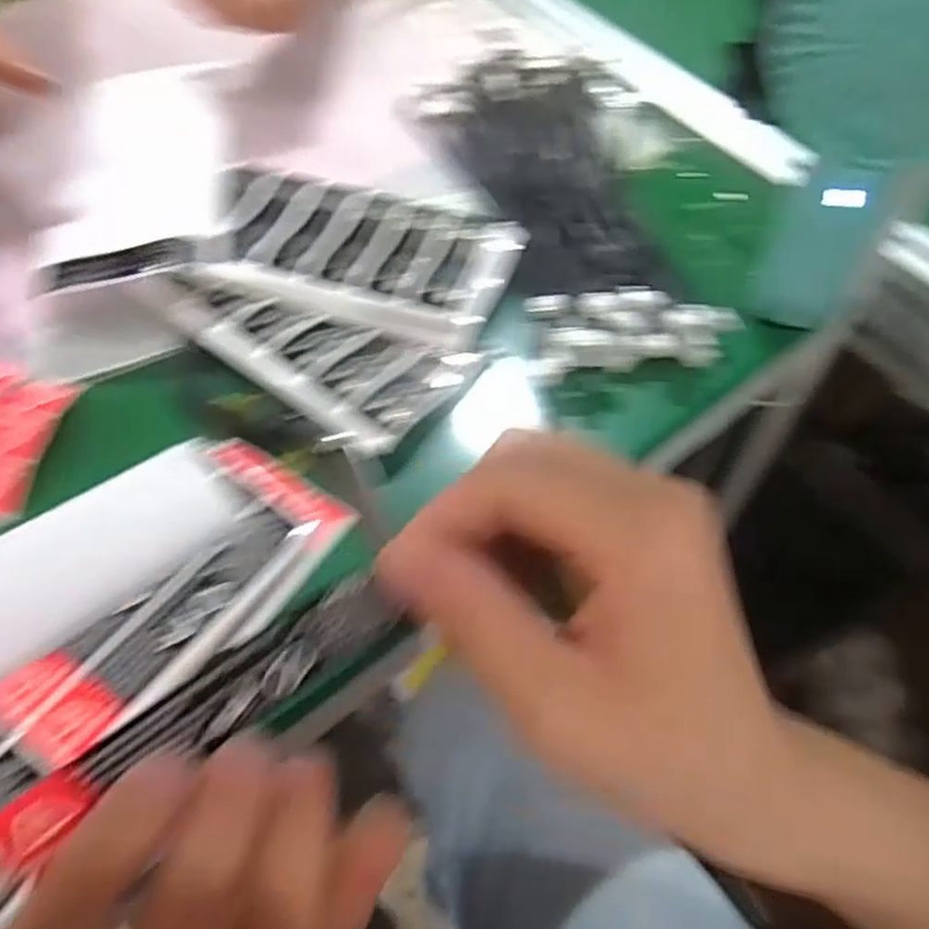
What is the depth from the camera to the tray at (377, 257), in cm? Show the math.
Edges: (224, 221), (507, 289)
Physical span across the view ≈ 16.2 cm
Span in pixels = √((507 - 224)² + (289 - 221)²) = 291 px
Focal length ≈ 710 px
Depth = focal length · physical span / span in pixels = 710 · 16.2 / 291 = 39.5 cm
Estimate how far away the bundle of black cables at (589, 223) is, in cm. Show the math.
Edges: (497, 52), (647, 366)
Physical span across the view ≈ 21.2 cm
Span in pixels = √((647 - 497)² + (366 - 52)²) = 348 px
Depth = focal length · physical span / span in pixels = 710 · 21.2 / 348 = 43.3 cm
